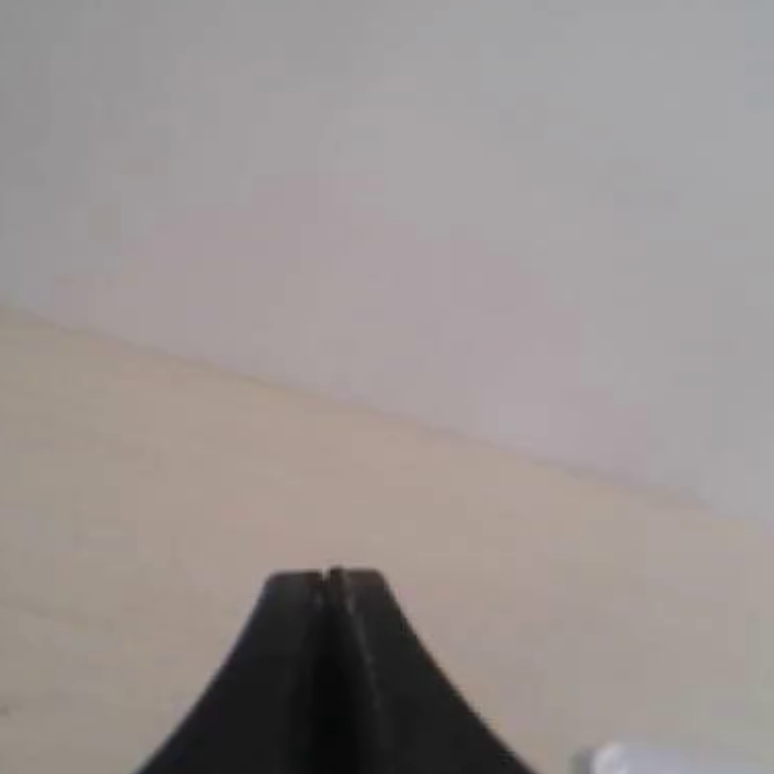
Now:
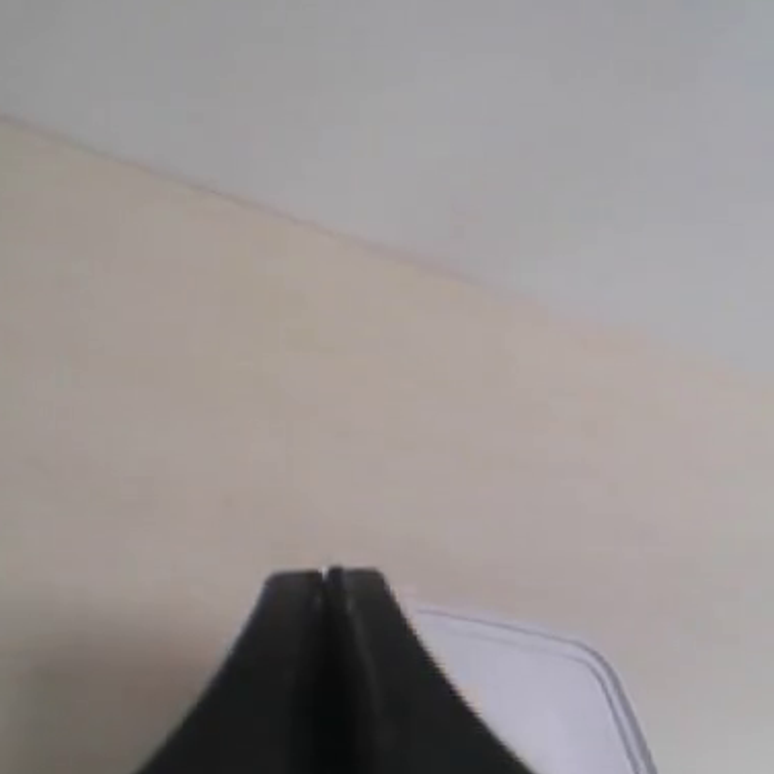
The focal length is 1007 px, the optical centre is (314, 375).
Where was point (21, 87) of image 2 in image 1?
[242, 349]
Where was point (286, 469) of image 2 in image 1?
[546, 658]
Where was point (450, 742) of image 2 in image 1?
on the gripper
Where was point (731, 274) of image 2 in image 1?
out of view
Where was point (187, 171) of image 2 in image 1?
[391, 412]
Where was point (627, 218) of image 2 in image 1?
out of view
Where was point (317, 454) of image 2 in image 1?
[573, 646]
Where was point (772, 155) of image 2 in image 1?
out of view
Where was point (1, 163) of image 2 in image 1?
[229, 411]
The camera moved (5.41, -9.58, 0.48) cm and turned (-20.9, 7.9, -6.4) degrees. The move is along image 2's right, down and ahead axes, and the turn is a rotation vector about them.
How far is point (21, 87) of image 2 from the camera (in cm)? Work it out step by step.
Same point in image 1: (242, 349)
Lens distortion: small
With the camera's turn undone = (242, 349) rotated by (20.9, -7.9, 6.4) degrees = (113, -62)
Shift in y = -62 - 87 = -149 px
Pixels from centre = -62 - 375 = -437 px
Depth = (focal length * move down - pixels from centre * move ahead) / shift = (1007 * (-9.58) - (-437) * 0.48) / (-149) = (-9647.06 - (-209.76)) / (-149) = -9437.3 / (-149) = 63.3 cm
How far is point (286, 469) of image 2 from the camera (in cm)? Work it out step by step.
Same point in image 1: (546, 658)
Lens distortion: small
With the camera's turn undone = (546, 658) rotated by (20.9, -7.9, 6.4) degrees = (386, 297)
Shift in y = 297 - 469 = -172 px
Pixels from centre = 297 - 375 = -78 px
Depth = (focal length * move down - pixels from centre * move ahead) / shift = (1007 * (-9.58) - (-78) * 0.48) / (-172) = (-9647.06 - (-37.44)) / (-172) = -9609.62 / (-172) = 55.9 cm
